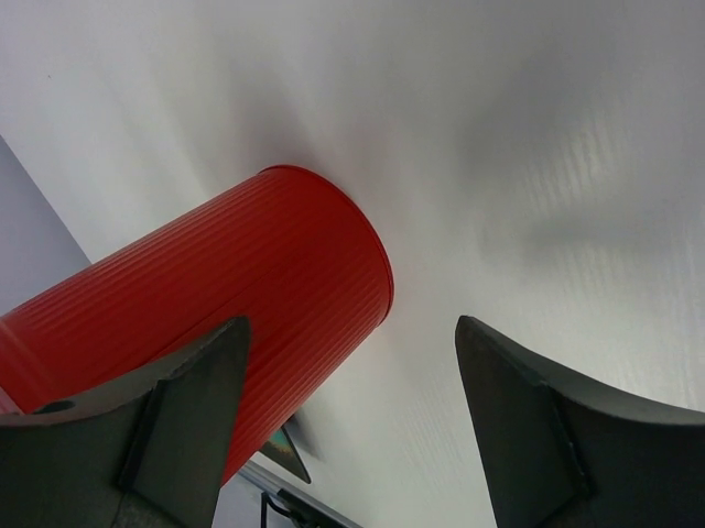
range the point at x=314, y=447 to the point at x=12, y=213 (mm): 506
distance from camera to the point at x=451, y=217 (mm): 166
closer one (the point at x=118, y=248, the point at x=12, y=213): point at x=118, y=248
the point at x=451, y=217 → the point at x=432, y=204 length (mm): 9
